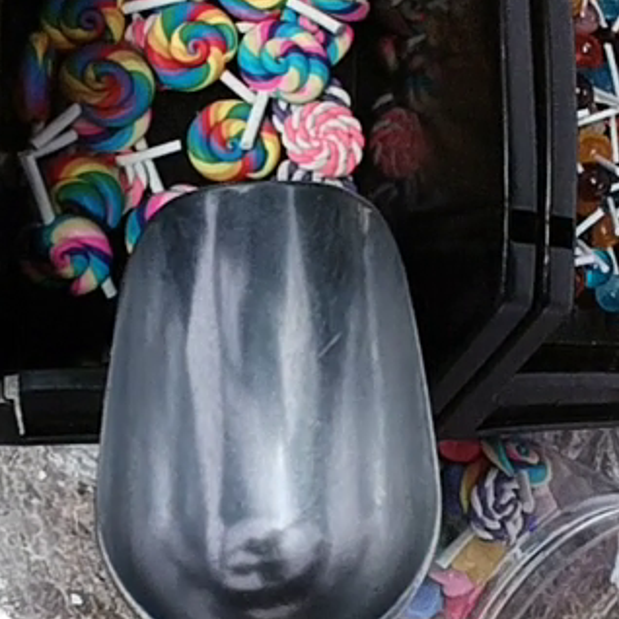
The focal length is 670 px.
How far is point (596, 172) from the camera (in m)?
0.206
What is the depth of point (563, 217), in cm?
13.0
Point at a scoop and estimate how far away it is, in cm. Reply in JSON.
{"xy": [269, 497], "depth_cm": 9.9}
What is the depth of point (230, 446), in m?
0.101
